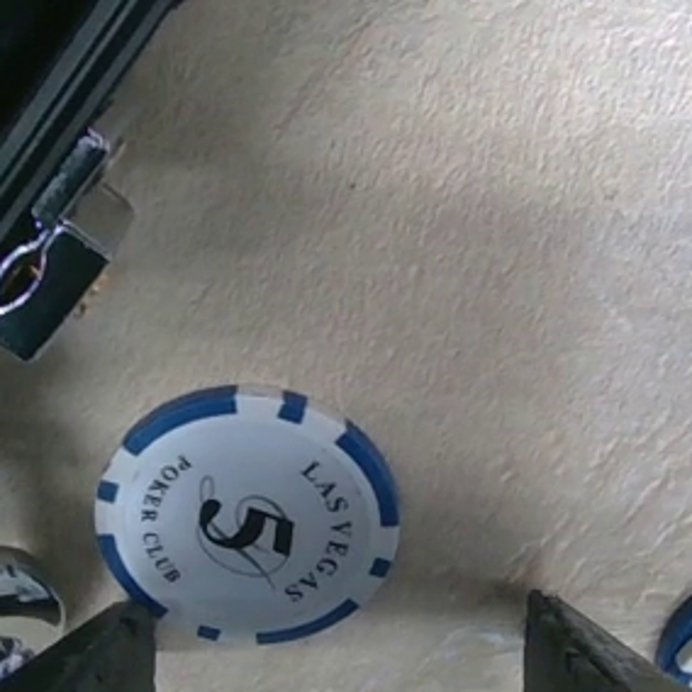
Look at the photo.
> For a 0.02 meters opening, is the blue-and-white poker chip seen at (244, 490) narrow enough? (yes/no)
No
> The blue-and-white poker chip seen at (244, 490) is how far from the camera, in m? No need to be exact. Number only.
0.14
